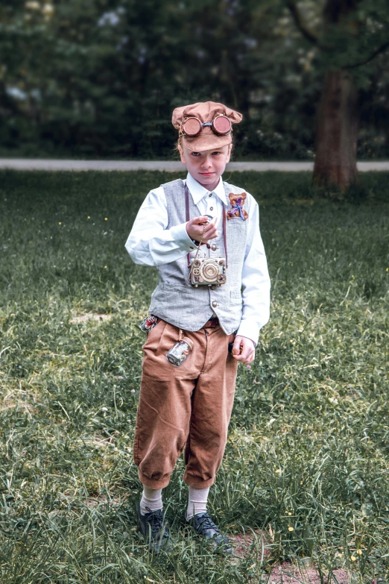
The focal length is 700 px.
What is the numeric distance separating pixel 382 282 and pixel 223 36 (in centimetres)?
767

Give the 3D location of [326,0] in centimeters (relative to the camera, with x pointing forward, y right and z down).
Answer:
(1138, 214, -471)

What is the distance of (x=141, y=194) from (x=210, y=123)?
938 centimetres

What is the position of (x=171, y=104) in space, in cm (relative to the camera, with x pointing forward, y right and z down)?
(1420, -47, -378)

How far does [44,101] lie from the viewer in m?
10.5

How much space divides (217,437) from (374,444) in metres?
1.21

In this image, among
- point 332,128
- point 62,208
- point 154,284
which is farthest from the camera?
point 332,128

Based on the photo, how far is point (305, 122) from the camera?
16.8 metres

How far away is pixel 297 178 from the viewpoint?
1449cm

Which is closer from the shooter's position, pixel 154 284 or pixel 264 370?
pixel 264 370

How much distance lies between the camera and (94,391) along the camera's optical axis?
3775 mm

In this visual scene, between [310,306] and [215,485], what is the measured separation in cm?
252

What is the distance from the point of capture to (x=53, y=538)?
8.38 ft

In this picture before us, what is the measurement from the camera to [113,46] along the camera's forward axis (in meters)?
11.2

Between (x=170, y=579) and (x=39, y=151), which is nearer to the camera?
(x=170, y=579)

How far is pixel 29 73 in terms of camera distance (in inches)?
442

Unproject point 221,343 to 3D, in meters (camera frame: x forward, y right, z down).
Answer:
(2.45, 0.09, 0.18)

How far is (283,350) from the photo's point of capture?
4391 millimetres

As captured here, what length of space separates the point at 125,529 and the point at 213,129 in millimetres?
1521

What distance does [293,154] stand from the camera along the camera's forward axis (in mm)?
17922

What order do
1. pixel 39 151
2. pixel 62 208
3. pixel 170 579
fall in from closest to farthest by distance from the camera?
pixel 170 579 < pixel 62 208 < pixel 39 151

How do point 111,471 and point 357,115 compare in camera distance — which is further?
point 357,115

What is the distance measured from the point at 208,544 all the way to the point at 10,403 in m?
1.61
